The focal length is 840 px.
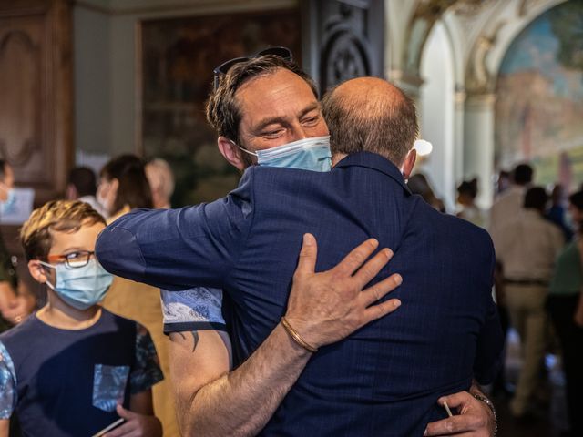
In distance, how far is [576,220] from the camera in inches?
257

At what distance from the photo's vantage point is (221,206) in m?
1.76

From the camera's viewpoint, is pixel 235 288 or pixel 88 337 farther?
pixel 88 337

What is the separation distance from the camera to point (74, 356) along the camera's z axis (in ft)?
8.45

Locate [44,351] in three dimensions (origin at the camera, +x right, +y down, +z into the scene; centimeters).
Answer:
(-74, 40, 254)

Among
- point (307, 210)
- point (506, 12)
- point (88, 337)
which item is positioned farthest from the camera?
point (506, 12)

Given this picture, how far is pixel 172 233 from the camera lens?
177cm

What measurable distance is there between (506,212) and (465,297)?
6.22m

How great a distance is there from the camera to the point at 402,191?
1819 millimetres

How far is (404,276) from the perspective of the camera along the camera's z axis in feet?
5.79

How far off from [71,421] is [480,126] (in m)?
15.3

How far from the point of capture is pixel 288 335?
1695 millimetres

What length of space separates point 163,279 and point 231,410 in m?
0.31

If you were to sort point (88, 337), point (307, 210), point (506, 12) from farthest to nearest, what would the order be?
point (506, 12) → point (88, 337) → point (307, 210)

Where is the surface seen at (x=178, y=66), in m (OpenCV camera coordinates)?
(-1.03, -1.39, 7.71)

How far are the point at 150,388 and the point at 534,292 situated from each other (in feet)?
17.9

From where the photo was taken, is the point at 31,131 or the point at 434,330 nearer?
the point at 434,330

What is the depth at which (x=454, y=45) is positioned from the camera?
1617 cm

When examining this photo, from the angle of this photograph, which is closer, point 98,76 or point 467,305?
point 467,305

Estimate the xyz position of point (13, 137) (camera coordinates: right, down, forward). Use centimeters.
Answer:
(-234, -68, 711)

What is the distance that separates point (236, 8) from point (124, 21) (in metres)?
1.05

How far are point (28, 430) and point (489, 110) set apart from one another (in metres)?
15.5

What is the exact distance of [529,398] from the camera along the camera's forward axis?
7.43 metres
